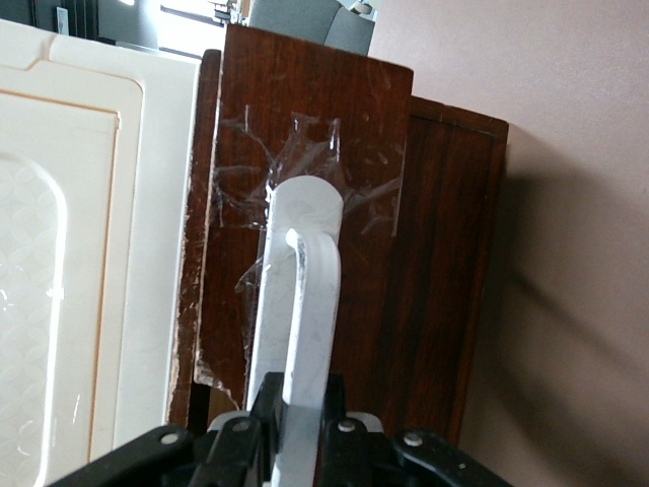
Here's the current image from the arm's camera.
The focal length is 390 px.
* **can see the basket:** No.
* **the white bar handle depth (from camera):** 129 mm.
